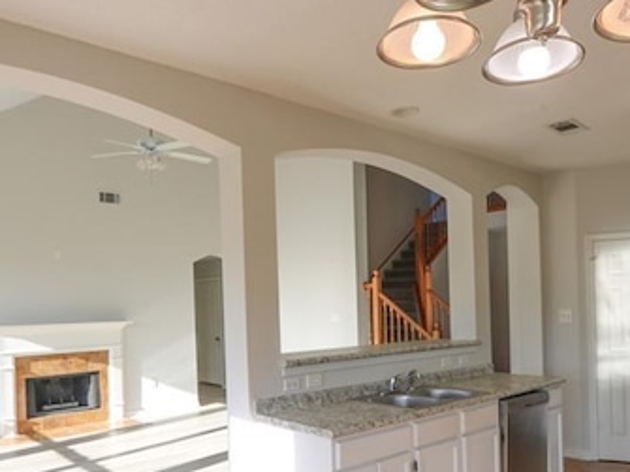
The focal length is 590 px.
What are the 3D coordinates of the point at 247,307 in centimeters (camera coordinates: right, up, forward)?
(-37, -40, 319)

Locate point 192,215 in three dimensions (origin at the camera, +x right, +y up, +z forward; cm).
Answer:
(-182, 28, 879)

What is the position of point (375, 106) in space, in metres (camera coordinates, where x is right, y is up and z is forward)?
(0.36, 0.77, 3.70)

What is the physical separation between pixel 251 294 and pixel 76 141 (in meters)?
5.56

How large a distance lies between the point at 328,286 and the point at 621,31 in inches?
265

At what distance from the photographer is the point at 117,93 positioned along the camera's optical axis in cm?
283

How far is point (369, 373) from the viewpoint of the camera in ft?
12.5

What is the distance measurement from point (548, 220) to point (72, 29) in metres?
4.60

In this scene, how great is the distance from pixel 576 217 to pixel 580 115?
1809 mm

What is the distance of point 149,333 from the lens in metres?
8.20

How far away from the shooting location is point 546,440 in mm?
4073

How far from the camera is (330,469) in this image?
2.70 m

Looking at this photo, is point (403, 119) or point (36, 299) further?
point (36, 299)

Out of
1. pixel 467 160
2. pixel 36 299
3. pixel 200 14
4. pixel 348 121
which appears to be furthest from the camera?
pixel 36 299

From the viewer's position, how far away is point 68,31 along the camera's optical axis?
2620 mm

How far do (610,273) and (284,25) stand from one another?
4.11m

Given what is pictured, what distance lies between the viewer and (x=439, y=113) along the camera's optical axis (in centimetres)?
389

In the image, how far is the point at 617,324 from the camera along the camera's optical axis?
5.29m

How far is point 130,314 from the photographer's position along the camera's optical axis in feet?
26.4

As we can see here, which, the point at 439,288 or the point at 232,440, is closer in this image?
the point at 232,440

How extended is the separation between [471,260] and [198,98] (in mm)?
2623

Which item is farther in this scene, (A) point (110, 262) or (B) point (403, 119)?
(A) point (110, 262)

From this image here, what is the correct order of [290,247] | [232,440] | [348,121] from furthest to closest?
[290,247] → [348,121] → [232,440]
